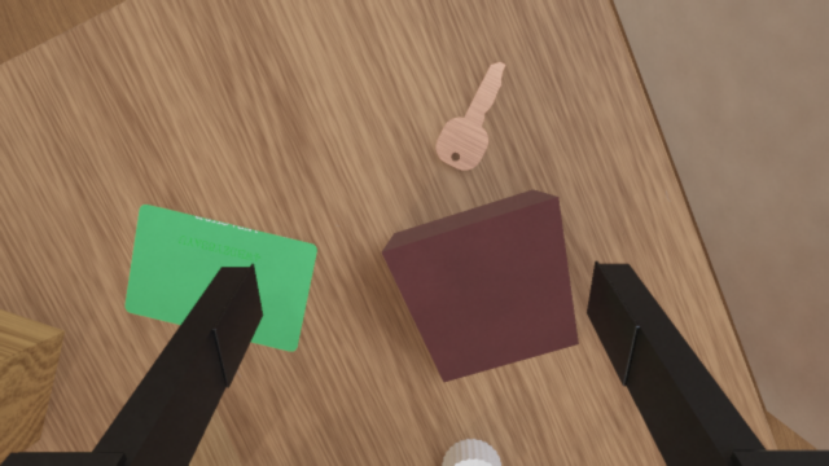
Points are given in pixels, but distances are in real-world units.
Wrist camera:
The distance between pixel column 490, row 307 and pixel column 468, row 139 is 7 centimetres.
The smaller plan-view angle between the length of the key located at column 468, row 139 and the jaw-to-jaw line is 63°.
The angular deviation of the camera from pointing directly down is 8°.
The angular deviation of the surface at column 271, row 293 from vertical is 90°.
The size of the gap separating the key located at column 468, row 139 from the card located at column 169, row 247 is 7 centimetres.
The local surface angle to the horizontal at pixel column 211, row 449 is 90°.
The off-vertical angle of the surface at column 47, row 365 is 0°.
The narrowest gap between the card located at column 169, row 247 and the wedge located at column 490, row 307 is 4 centimetres.
